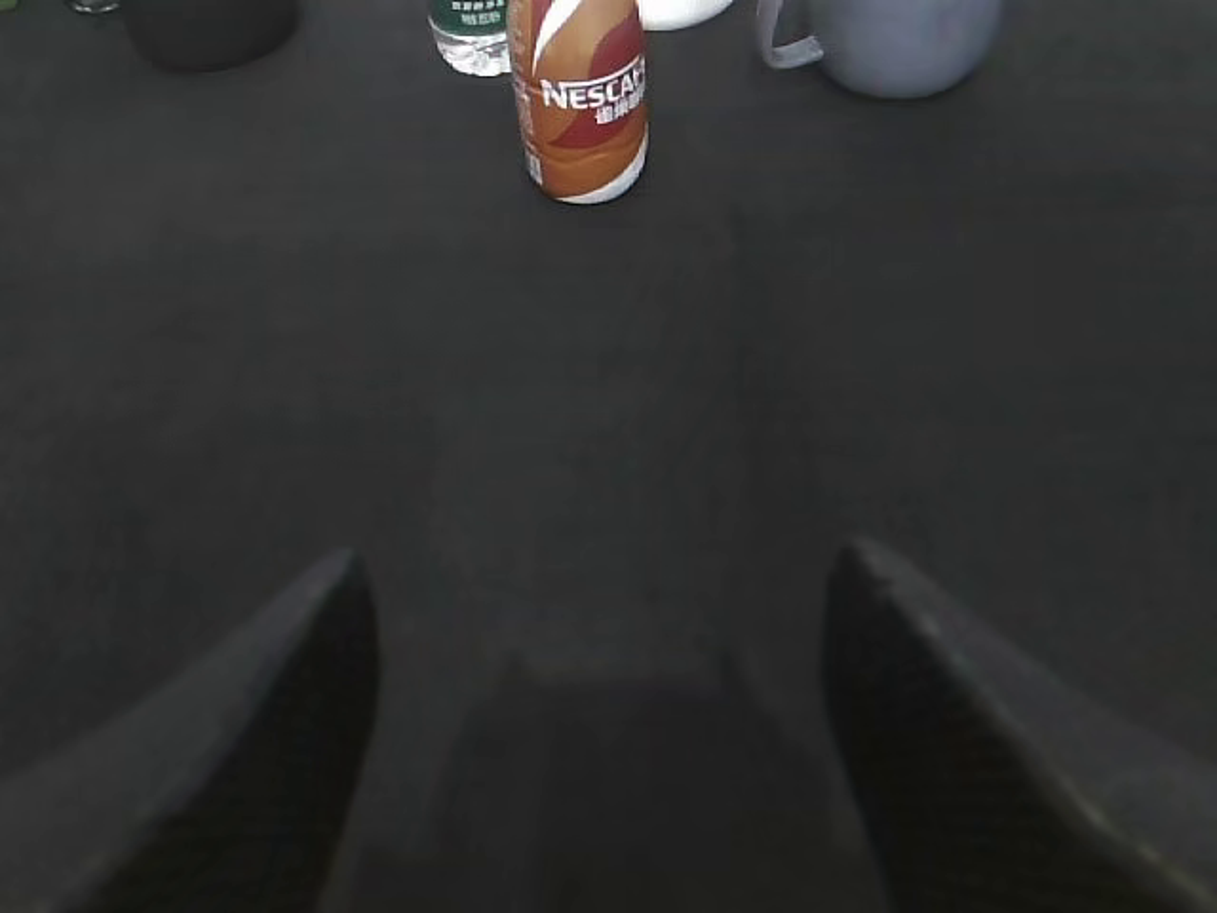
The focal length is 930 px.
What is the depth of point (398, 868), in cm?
25.1
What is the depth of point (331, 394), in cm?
35.3
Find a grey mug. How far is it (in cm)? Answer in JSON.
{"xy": [896, 40], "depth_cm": 38.9}
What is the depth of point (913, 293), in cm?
34.9
